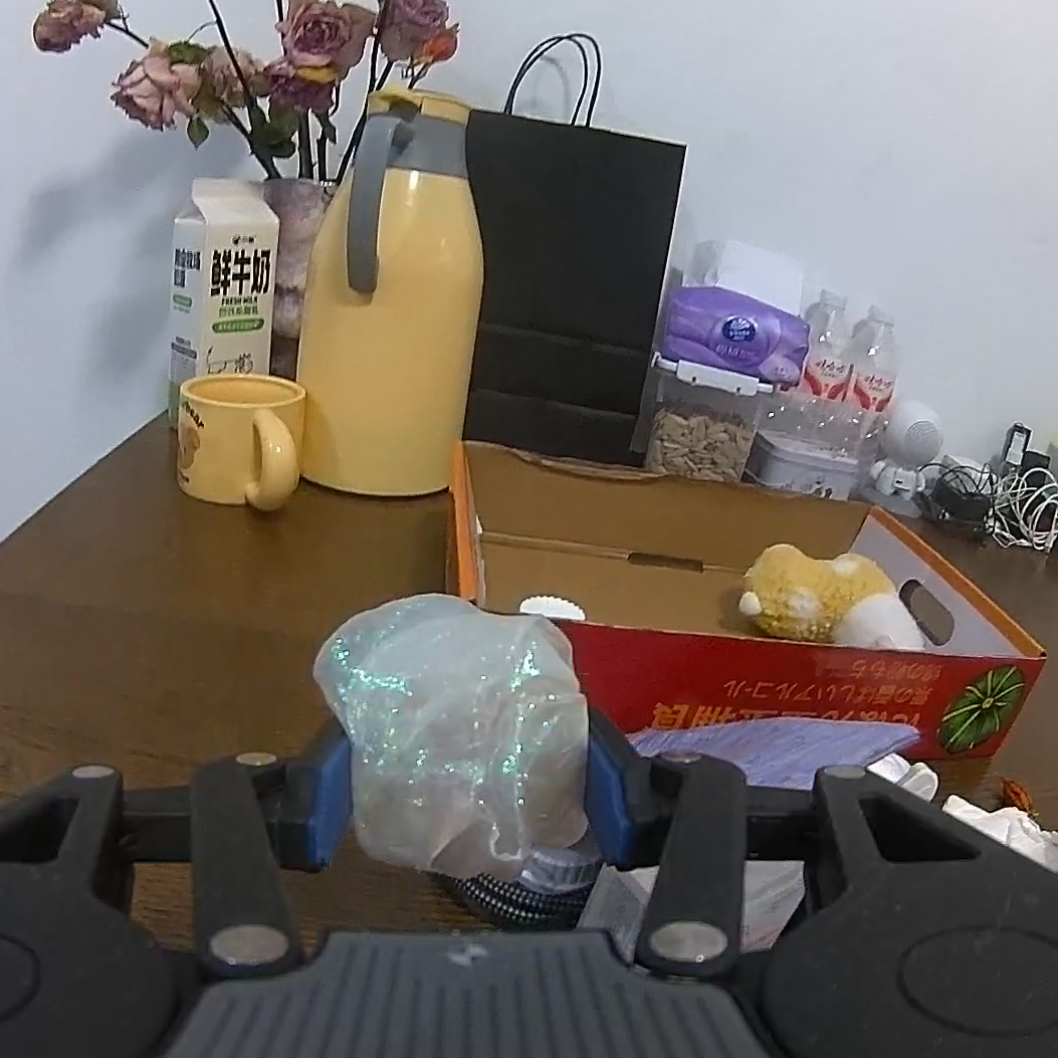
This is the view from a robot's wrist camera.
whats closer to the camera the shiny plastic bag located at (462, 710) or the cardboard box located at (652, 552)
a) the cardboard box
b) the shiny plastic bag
b
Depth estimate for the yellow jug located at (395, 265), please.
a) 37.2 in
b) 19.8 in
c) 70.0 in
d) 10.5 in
b
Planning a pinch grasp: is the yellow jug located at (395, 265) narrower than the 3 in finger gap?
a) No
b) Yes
a
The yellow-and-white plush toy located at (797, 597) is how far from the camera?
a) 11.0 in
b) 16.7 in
b
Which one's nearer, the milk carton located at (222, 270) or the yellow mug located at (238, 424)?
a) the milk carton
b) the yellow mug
b
